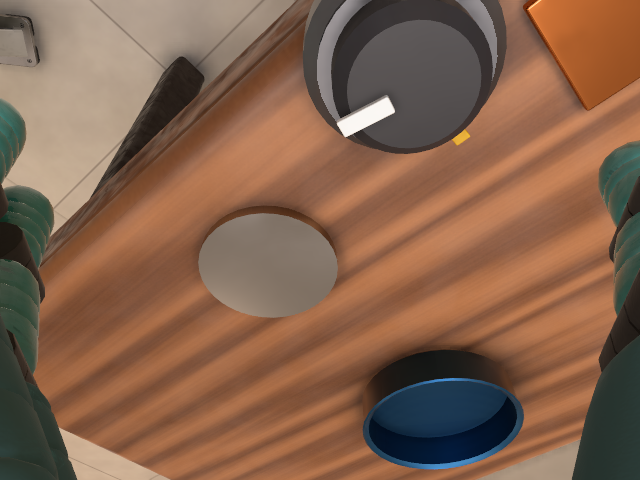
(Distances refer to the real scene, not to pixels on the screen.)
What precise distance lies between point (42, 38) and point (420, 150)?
105.9cm

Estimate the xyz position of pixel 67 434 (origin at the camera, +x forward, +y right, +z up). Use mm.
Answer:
(1980, -935, -721)

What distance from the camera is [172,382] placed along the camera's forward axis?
1.736ft

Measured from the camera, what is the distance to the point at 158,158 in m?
0.39

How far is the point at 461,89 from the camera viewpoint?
27.6 centimetres

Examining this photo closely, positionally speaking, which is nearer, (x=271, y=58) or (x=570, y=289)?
(x=271, y=58)

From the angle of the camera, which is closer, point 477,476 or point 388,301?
point 388,301

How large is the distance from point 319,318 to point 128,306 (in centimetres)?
16.6

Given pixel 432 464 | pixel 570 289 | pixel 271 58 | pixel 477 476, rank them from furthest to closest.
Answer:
pixel 477 476 → pixel 432 464 → pixel 570 289 → pixel 271 58

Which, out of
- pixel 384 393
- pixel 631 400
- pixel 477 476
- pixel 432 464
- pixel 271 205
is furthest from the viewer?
pixel 477 476

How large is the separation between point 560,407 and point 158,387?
41.6cm

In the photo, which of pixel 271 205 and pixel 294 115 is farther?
pixel 271 205

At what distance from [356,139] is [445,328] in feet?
0.74

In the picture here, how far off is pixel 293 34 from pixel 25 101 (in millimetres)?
1055

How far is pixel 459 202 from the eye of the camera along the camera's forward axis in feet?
1.30

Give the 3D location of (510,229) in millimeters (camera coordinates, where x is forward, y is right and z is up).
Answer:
(414, 147, 8)

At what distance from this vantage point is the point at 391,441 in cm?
56.6

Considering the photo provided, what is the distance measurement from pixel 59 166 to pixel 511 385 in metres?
1.15

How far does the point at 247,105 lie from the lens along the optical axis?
0.35m

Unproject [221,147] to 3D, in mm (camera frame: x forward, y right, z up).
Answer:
(367, -68, 64)

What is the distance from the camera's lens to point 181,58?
109.0cm

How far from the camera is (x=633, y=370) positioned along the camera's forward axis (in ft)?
0.23

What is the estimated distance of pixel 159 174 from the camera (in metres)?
0.39
